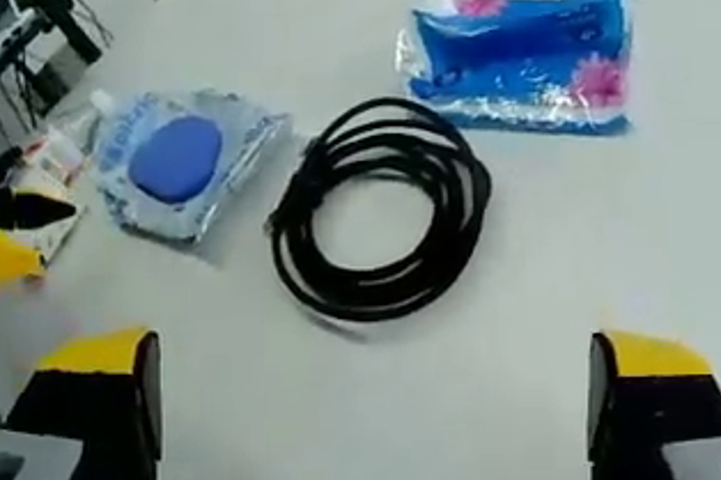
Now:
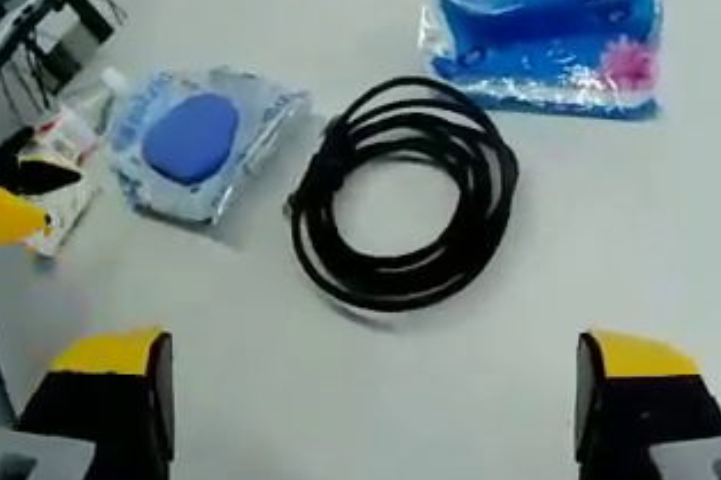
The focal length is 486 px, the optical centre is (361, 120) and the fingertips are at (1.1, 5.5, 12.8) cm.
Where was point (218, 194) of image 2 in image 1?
[202, 212]
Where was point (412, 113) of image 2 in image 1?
[389, 133]
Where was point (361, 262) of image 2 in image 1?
[340, 276]
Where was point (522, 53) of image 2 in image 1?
[496, 73]
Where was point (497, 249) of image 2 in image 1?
[468, 261]
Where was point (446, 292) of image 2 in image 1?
[420, 303]
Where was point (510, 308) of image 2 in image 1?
[483, 319]
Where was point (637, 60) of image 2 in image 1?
[608, 77]
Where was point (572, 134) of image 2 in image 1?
[544, 150]
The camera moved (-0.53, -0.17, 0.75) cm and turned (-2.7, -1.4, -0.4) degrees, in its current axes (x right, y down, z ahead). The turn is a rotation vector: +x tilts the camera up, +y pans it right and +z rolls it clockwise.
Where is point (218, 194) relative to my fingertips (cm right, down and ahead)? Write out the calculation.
Match in image 1: (202, 212)
Lens distortion: small
With the camera's turn undone = (202, 212) rotated by (2.7, 1.4, 0.4) degrees = (216, 187)
Disparity in y = 187 − 194 = -7 px, too small to triangulate
Estimated depth ≈ 28.4 cm
Right of the camera ≈ -8.7 cm
Down from the camera ≈ 4.5 cm
From the fingertips = (right, down, depth) − fingertips = (-8.7, 4.5, 28.4) − (1.1, 5.5, 12.8) = (-9.8, -1.0, 15.6) cm
Between the fingers? no
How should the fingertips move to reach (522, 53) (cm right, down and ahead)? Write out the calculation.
Match in image 1: (496, 73)
Lens distortion: too large to triangulate
Estimated depth ≈ 25.1 cm
Right of the camera ≈ 8.7 cm
Down from the camera ≈ -3.6 cm
From the fingertips = (right, down, depth) − fingertips = (8.7, -3.6, 25.1) − (1.1, 5.5, 12.8) = (7.6, -9.1, 12.3) cm
Between the fingers? no
